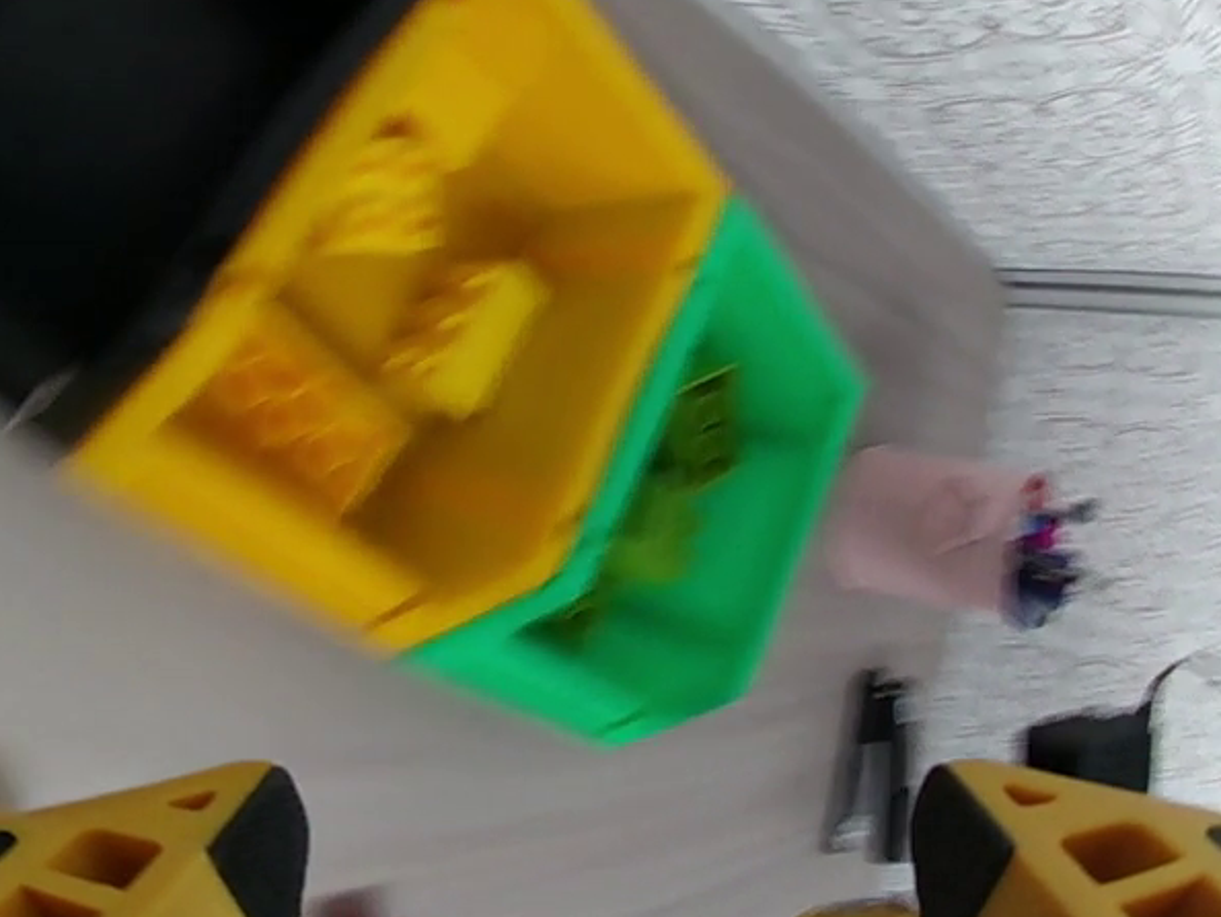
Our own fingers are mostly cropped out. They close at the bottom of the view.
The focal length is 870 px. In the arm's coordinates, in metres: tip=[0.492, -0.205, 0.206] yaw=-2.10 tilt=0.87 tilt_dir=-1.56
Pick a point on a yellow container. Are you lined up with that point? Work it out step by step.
Yellow container: at (471, 258)
Going straight down, the gripper lands at: (117, 541)
Offset right in the image: about 0.125 m
Offset up in the image: about 0.087 m
Image right, in the arm's axes = (cos(yaw), sin(yaw)) = (cos(-2.10), sin(-2.10)) = (-0.505, -0.863)
Image up, in the arm's axes = (-sin(yaw), cos(yaw)) = (0.863, -0.505)
Move = offset right * image right + offset up * image up = 0.125 * (-0.505, -0.863) + 0.087 * (0.863, -0.505) = (0.012, -0.152) m
Target = tip + move = (0.492, -0.205) + (0.012, -0.152) = (0.504, -0.357) m
Distance to move = sqrt(0.012^2 + (-0.152)^2) = 0.152 m
Lined up (within 0.02 m)? 0.152 >= 0.02, so no
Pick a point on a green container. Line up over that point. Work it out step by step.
Green container: at (667, 652)
Going straight down, the gripper lands at: (117, 541)
Offset right in the image: about 0.197 m
Offset up in the image: about -0.065 m
Image right, in the arm's axes = (cos(yaw), sin(yaw)) = (cos(-2.10), sin(-2.10)) = (-0.505, -0.863)
Image up, in the arm's axes = (-sin(yaw), cos(yaw)) = (0.863, -0.505)
Move = offset right * image right + offset up * image up = 0.197 * (-0.505, -0.863) + (-0.065) * (0.863, -0.505) = (-0.156, -0.137) m
Target = tip + move = (0.492, -0.205) + (-0.156, -0.137) = (0.336, -0.342) m
Distance to move = sqrt((-0.156)^2 + (-0.137)^2) = 0.208 m
Lined up before moving (within 0.02 m)? 0.208 >= 0.02, so no
